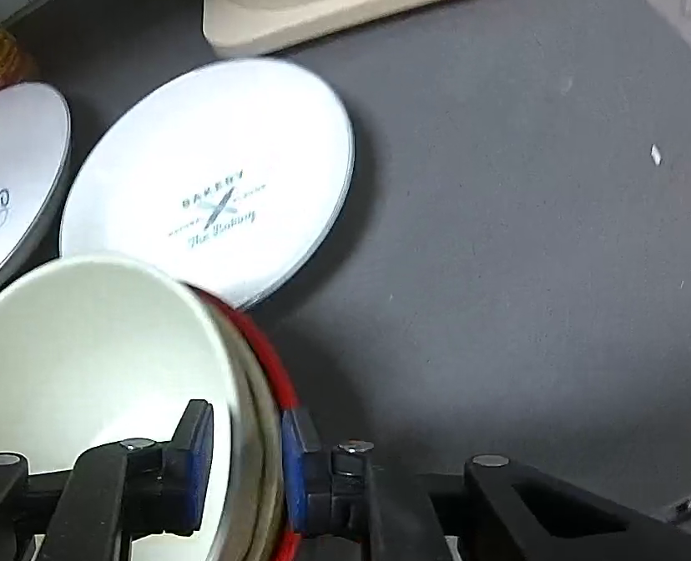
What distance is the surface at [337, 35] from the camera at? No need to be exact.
That's 0.37 metres.

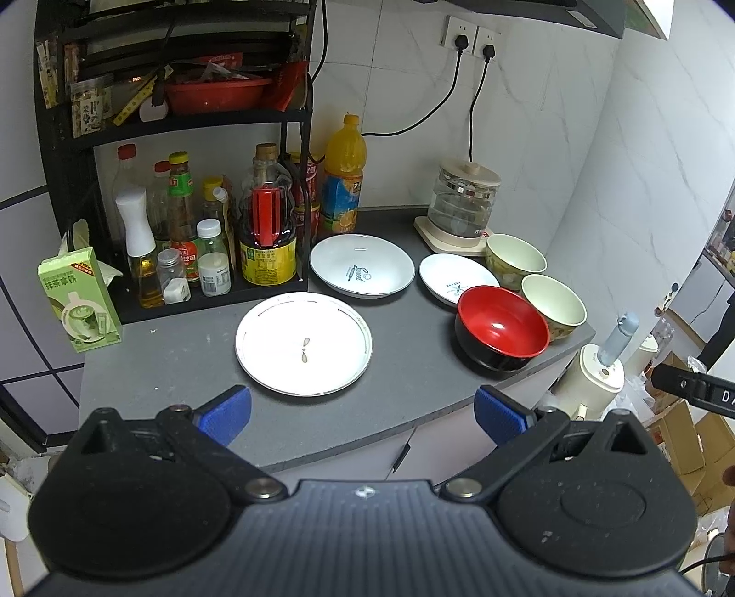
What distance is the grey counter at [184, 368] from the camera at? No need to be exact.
That's 0.45 metres.

